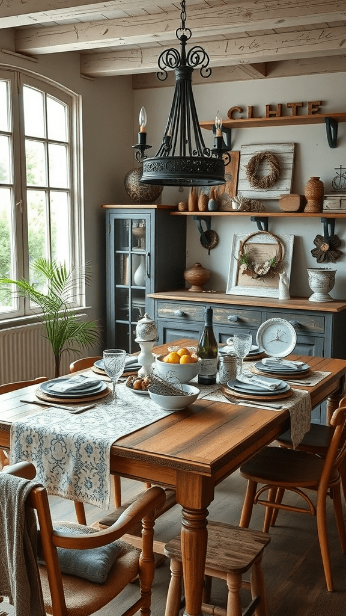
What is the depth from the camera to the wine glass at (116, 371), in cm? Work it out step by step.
Edge pixels: (114, 349), (114, 400)
Real size parallel to the image plane ≈ 19.9 cm
Apparent size = 400 − 349 = 51 px
Focal length ≈ 640 px
Distance = focal length × real size ÷ apparent size = 640 × 19.9 ÷ 51 = 249.7 cm
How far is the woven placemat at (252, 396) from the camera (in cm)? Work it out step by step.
Edge pixels: (222, 393), (292, 395)
Real size parallel to the image plane ≈ 28.1 cm
Apparent size = √((292 − 222)² + (395 − 393)²) = 70 px
Distance = focal length × real size ÷ apparent size = 640 × 28.1 ÷ 70 = 256.9 cm
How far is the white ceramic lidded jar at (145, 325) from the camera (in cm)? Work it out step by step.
Edge pixels: (146, 312), (146, 341)
Real size parallel to the image plane ≈ 12.5 cm
Apparent size = 341 − 312 = 29 px
Distance = focal length × real size ÷ apparent size = 640 × 12.5 ÷ 29 = 275.9 cm
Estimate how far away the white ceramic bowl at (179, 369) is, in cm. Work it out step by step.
Edge pixels: (153, 364), (200, 368)
Real size parallel to the image plane ≈ 19.6 cm
Apparent size = √((200 − 153)² + (368 − 364)²) = 47 px
Distance = focal length × real size ÷ apparent size = 640 × 19.6 ÷ 47 = 266.9 cm
